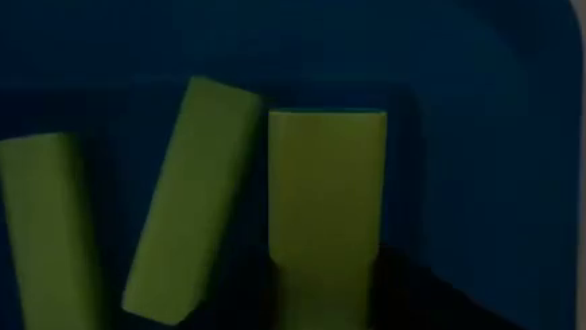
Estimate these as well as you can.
please estimate depth for the spot at x=62, y=111
Report lengths in centimeters. Just the number.
14.0
Along the viewing direction, how far away is the lime block at pixel x=328, y=186 (centimeters)? Just the number.
9.2
What's the depth of the spot at x=113, y=51 in this frame (centimeters)? Just the number.
12.6
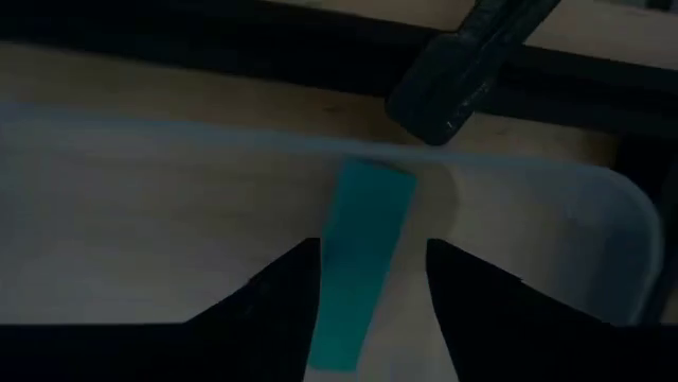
please estimate depth for the cyan block at pixel x=366, y=245
Report lengths in centimeters. Just the number.
12.1
Along the viewing direction, how far away is the spot at x=225, y=90 (centimeters)? Just the number.
11.7
What's the depth of the spot at x=222, y=116 in this frame (centimeters)? Just the number.
11.9
